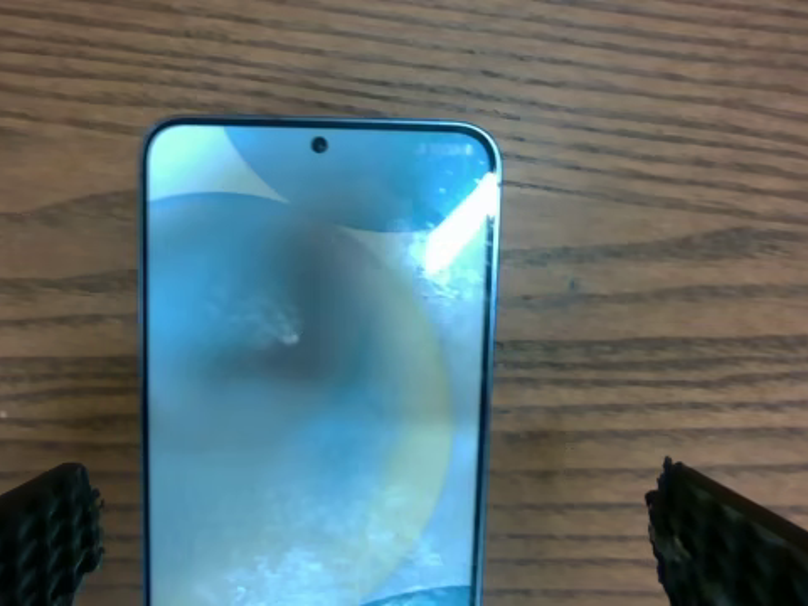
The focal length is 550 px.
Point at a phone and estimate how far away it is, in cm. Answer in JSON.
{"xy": [317, 371], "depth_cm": 11.6}
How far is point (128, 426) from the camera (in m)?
0.13
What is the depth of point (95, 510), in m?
0.10
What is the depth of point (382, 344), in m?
0.12
